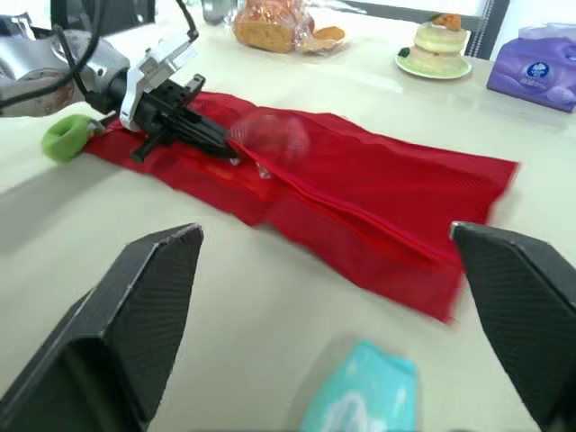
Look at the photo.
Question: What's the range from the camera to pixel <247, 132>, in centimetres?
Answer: Approx. 36.5 centimetres.

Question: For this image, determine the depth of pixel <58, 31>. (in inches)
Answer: Approx. 12.4 inches.

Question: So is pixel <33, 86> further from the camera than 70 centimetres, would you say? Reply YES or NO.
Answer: NO.

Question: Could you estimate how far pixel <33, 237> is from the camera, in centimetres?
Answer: Approx. 30.9 centimetres.

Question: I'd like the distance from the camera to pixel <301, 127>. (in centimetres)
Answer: Approx. 37.5 centimetres.

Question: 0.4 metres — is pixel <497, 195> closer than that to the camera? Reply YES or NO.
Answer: YES.

